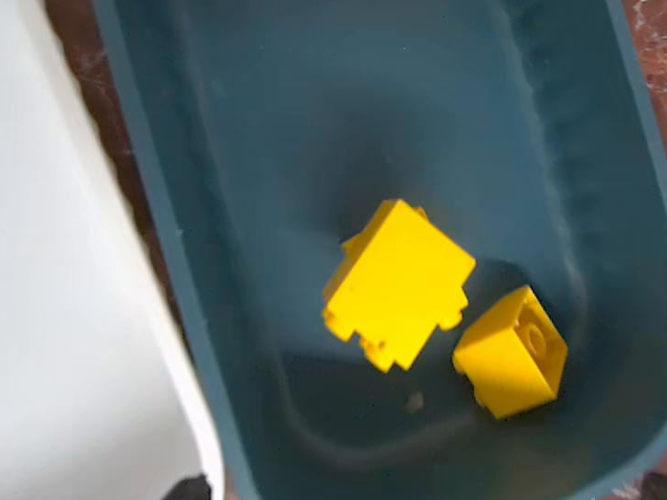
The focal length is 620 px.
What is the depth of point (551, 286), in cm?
27.0
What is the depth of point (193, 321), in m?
0.178
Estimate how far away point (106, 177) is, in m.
0.176
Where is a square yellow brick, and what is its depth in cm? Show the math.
Location: (392, 295)
Opposite edges: (355, 334), (444, 236)
Span in pixels = √((444 - 355)² + (334 - 236)²) = 132 px
Physical span ≈ 3.9 cm
Depth = focal length × physical span / span in pixels = 620 × 3.9 / 132 = 18.3 cm
